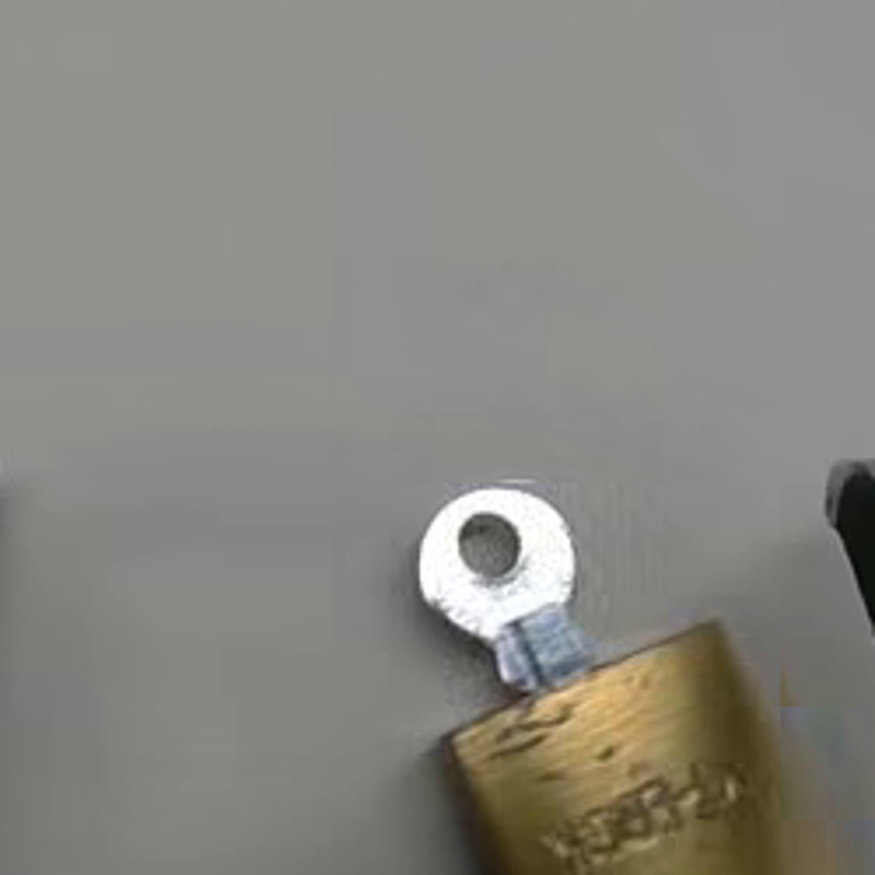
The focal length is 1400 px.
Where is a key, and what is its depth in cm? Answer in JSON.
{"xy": [649, 838], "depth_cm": 9.2}
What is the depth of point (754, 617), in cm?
10.5
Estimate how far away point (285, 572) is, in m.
0.105
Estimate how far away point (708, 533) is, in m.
0.107
